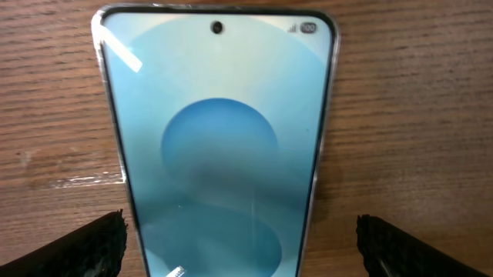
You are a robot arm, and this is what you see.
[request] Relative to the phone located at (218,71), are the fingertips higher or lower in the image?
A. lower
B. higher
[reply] A
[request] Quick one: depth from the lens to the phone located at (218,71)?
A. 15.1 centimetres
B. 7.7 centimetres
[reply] B
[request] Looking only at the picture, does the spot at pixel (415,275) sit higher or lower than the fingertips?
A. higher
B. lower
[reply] B
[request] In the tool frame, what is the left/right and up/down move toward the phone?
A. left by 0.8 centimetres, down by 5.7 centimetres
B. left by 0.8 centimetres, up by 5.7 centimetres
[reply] B
